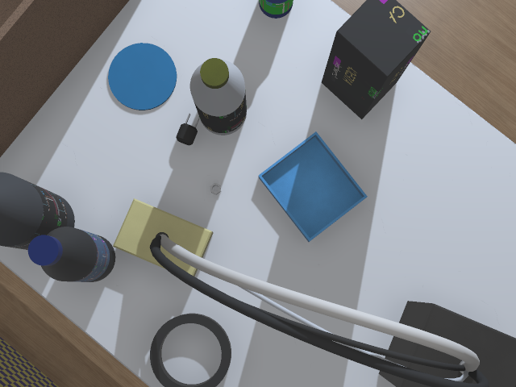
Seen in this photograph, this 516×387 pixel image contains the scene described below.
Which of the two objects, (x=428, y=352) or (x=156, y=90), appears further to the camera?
(x=156, y=90)

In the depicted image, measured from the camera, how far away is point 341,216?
101.3cm

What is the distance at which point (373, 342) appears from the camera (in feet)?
3.326

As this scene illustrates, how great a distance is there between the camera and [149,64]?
1.050 meters

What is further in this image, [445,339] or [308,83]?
[308,83]

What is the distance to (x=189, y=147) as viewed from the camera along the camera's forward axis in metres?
1.042

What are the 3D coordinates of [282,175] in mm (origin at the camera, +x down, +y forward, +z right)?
(-23, 1035, 31)

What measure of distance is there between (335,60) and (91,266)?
358 mm

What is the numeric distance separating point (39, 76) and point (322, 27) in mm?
365

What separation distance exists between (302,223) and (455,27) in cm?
84.8

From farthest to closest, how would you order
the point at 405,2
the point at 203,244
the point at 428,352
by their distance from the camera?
the point at 405,2, the point at 203,244, the point at 428,352

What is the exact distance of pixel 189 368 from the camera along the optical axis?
1.011 m

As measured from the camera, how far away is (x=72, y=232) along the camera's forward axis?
877 millimetres

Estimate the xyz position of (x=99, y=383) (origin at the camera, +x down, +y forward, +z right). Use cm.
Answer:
(37.7, 161.5, -31.5)

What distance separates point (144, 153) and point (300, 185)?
0.667 feet

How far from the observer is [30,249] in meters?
0.797

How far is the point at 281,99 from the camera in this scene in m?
1.049
